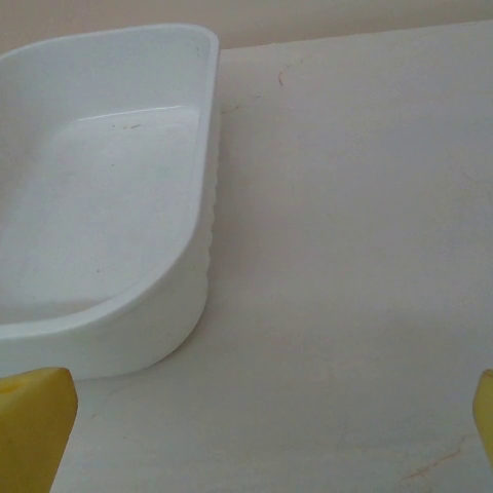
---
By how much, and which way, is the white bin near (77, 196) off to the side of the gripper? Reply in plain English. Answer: It comes to 5 inches to the left.
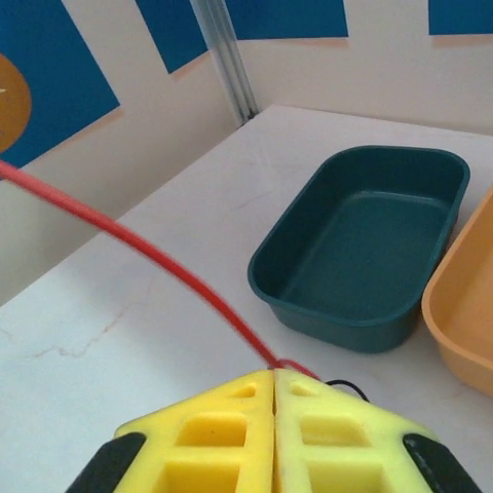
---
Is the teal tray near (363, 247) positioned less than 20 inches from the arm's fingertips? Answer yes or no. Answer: Yes
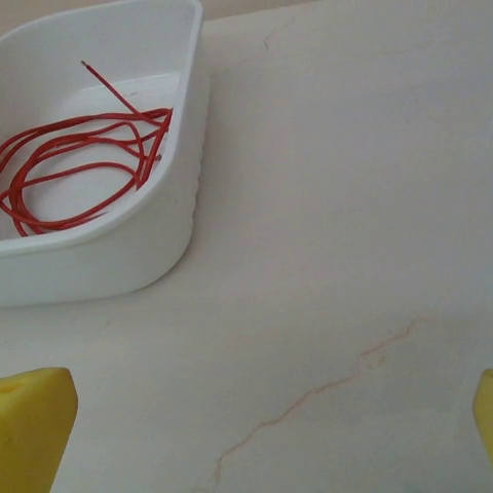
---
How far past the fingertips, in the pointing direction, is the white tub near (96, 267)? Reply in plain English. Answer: Estimated 4 inches.
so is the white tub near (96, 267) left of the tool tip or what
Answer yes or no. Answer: Yes
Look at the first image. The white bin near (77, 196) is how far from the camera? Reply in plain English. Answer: Maybe 10 inches.
